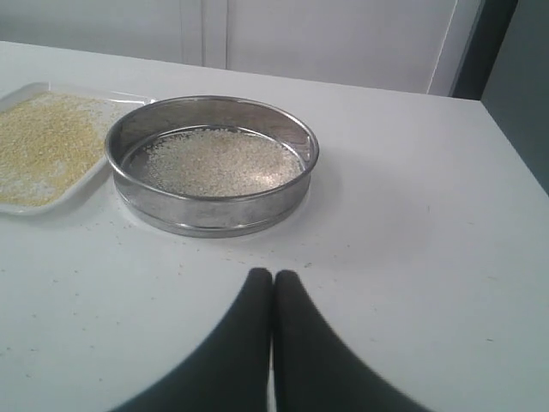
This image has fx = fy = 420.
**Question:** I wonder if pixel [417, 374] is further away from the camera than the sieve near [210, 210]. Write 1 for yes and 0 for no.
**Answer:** 0

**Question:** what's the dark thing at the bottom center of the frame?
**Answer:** It looks like the dark, pointed fingers of the gripper, held close together.

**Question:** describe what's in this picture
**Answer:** A round metal sieve holding pale grains sits on a white table next to a white tray of yellowish grains, with dark gripper fingers in the foreground.

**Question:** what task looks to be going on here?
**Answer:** Probably sifting or sorting grains

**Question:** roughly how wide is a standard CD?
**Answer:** A standard CD is about 12 cm across.

